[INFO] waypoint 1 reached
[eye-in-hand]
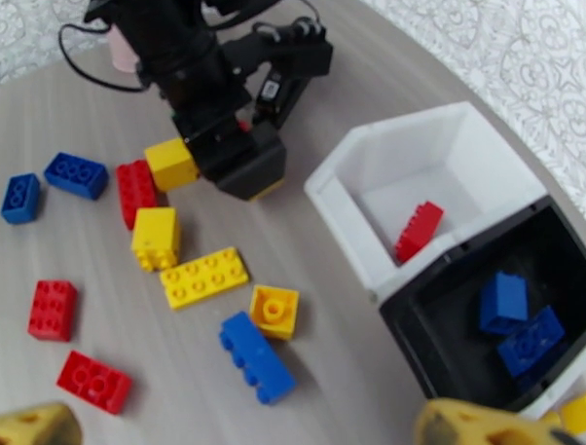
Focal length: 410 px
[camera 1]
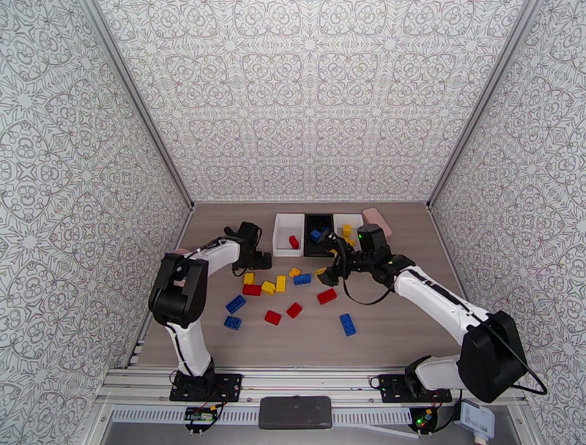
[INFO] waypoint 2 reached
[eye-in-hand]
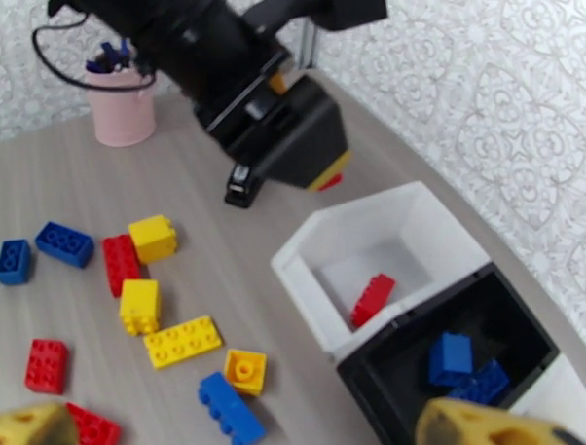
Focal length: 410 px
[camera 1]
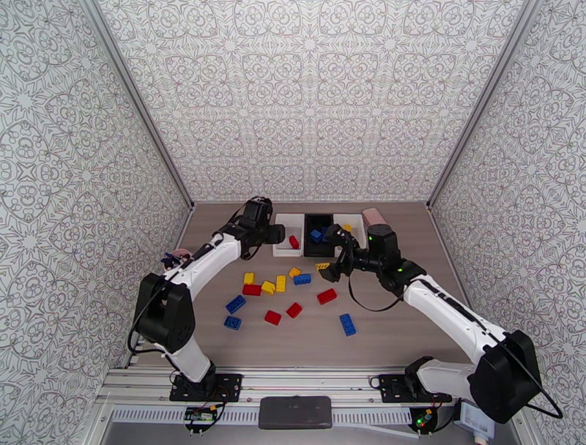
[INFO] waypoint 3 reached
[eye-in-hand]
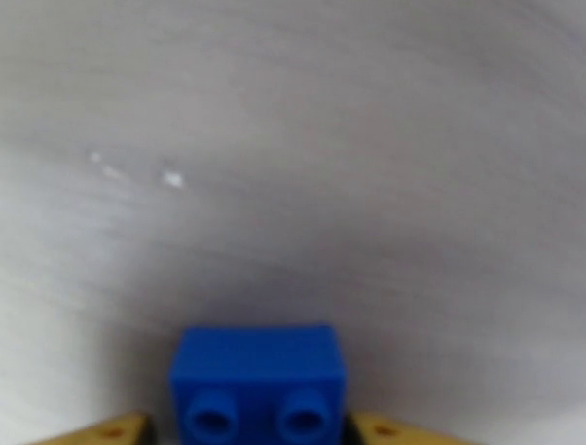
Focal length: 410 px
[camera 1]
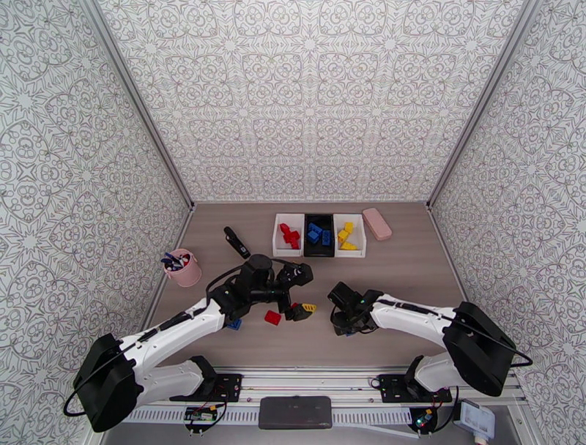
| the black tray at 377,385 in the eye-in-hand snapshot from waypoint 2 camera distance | 30.0 cm. |
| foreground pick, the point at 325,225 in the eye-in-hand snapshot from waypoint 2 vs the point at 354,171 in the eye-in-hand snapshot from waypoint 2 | The point at 325,225 in the eye-in-hand snapshot from waypoint 2. |
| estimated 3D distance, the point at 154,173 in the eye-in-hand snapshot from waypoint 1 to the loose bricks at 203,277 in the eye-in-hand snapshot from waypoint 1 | 10.6 cm. |
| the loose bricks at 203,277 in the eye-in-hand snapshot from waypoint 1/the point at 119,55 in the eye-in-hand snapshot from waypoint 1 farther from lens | The point at 119,55 in the eye-in-hand snapshot from waypoint 1. |
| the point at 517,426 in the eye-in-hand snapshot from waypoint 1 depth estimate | 7.1 cm. |
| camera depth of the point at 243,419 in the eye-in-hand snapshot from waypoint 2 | 28.1 cm. |
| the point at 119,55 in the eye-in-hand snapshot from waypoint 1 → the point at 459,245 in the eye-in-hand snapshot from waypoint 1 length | 45.7 cm. |
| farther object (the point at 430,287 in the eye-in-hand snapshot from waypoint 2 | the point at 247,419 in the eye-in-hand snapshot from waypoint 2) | The point at 430,287 in the eye-in-hand snapshot from waypoint 2. |
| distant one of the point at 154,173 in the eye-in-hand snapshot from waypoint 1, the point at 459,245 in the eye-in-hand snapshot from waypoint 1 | The point at 154,173 in the eye-in-hand snapshot from waypoint 1. |
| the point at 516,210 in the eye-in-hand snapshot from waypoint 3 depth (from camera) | 7.9 cm. |
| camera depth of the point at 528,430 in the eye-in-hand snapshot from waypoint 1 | 6.7 cm. |
